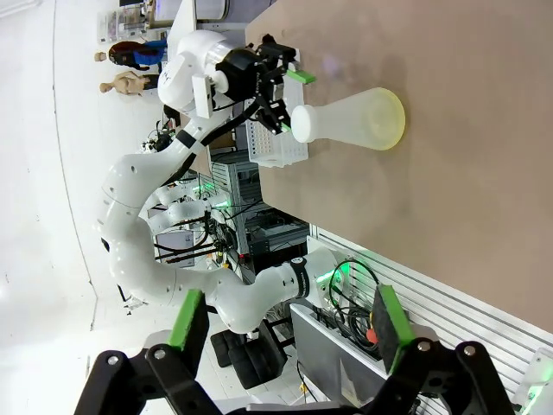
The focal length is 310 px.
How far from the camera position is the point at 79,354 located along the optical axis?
3.014 meters

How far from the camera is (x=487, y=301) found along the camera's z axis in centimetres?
37.0

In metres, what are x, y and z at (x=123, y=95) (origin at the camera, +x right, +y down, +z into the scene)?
(-2.127, -1.599, 3.796)

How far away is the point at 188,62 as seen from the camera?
517 mm

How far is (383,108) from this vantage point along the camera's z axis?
438 mm

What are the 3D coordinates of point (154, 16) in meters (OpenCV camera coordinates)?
(-1.174, -1.844, 2.430)

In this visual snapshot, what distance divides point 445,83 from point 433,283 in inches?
17.19

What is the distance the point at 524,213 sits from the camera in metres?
0.306

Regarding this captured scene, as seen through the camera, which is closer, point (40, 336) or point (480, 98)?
point (480, 98)

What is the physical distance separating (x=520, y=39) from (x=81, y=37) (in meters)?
4.865

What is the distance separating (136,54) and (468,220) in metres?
4.061

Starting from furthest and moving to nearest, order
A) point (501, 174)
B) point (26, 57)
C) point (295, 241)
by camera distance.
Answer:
1. point (26, 57)
2. point (295, 241)
3. point (501, 174)

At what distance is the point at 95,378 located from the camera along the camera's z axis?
88 millimetres

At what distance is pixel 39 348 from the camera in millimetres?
2970

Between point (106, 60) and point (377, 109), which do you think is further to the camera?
point (106, 60)

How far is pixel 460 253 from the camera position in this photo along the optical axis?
1.337 feet

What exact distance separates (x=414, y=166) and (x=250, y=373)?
2.508 metres
